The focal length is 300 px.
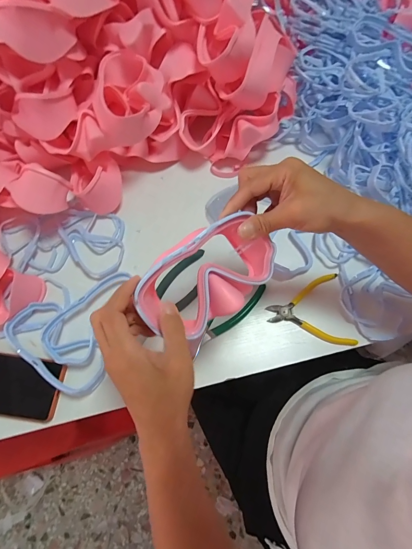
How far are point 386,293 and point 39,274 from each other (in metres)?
0.53

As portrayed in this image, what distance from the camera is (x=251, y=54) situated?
1.382 ft

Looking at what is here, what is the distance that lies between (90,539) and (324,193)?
4.231 ft

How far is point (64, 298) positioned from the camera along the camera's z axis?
44.9cm

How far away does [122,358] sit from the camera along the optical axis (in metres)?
0.23

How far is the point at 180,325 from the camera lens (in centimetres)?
25.6

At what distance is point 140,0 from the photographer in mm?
419

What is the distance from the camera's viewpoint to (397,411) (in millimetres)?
253

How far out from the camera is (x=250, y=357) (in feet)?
1.39

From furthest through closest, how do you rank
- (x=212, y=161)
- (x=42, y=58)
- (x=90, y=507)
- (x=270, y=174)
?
(x=90, y=507) > (x=212, y=161) > (x=42, y=58) > (x=270, y=174)

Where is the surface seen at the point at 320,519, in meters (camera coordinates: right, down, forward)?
(0.093, 0.200, 0.243)

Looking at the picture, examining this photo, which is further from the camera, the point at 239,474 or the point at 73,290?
the point at 239,474

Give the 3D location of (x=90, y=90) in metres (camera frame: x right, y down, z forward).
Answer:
(-0.187, -0.297, 0.479)

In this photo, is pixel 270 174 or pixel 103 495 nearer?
pixel 270 174

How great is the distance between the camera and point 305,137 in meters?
0.52

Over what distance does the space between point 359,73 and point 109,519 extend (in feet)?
4.58

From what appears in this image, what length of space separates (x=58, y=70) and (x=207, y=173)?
0.26 metres

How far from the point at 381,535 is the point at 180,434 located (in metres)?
0.15

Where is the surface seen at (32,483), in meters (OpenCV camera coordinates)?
(-0.595, 0.717, 1.021)

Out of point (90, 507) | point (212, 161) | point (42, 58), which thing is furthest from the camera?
point (90, 507)

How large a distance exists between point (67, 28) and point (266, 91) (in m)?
0.29

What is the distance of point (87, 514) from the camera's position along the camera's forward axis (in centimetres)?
100.8

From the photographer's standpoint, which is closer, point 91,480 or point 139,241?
point 139,241
